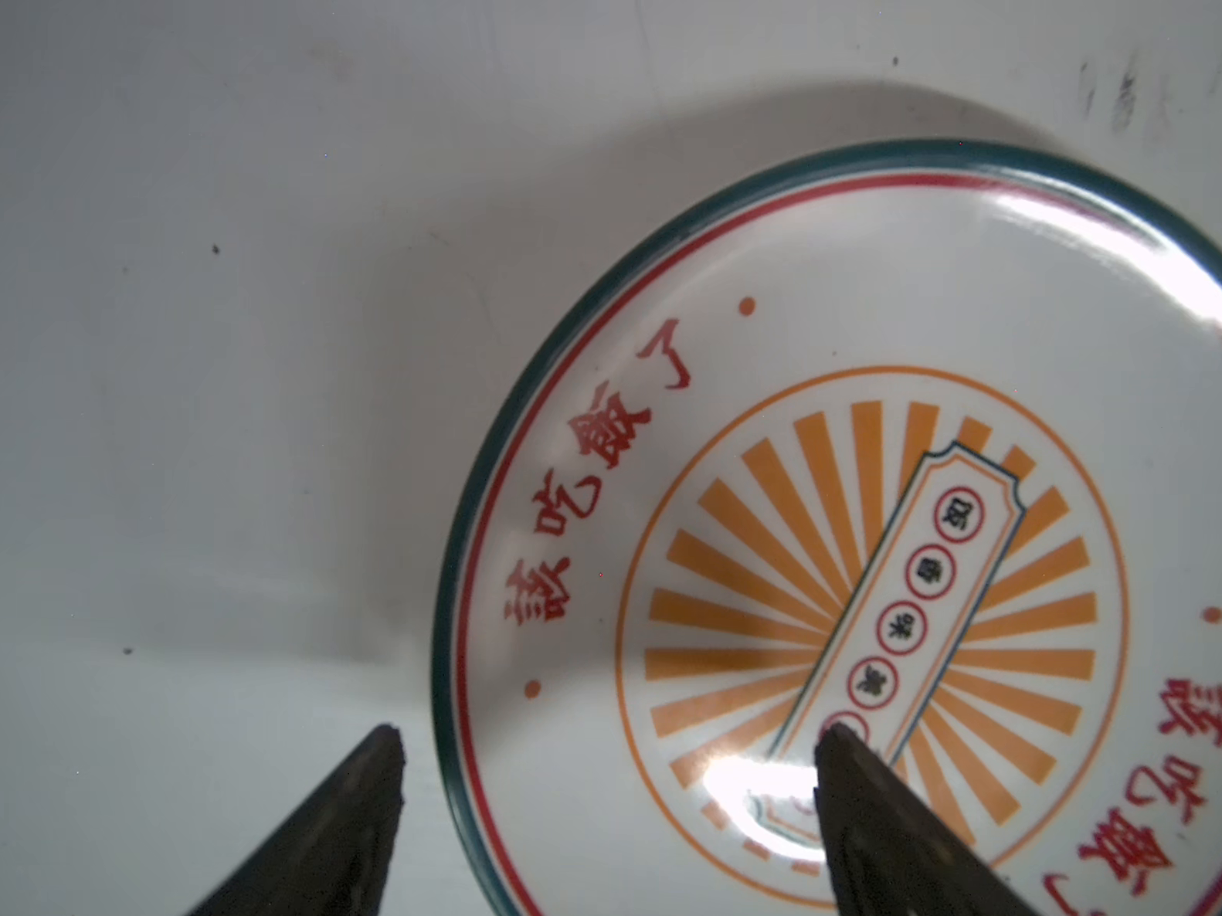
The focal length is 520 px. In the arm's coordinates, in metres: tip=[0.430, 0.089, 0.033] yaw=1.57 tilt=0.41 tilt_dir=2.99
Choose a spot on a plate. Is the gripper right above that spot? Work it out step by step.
Plate: pixel (911, 468)
Spot straight below the gripper: (596, 711)
Error right in the image ≈ 0.066 m
Error up in the image ≈ 0.046 m
Image right, in the arm's axes = (cos(yaw), sin(yaw)) = (cos(1.57), sin(1.57)) = (0.001, 1.000)
Image up, in the arm's axes = (-sin(yaw), cos(yaw)) = (-1.000, 0.001)
Move = error right × image right + error up × image up = 0.066 × (0.001, 1.000) + 0.046 × (-1.000, 0.001) = (-0.046, 0.066) m
Goal = tip + move = (0.430, 0.089) + (-0.046, 0.066) = (0.384, 0.155) m
Length of the move = √((-0.046)² + 0.066²) = 0.080 m
Lined up (within 0.02 m)? 0.080 ≥ 0.02, so no
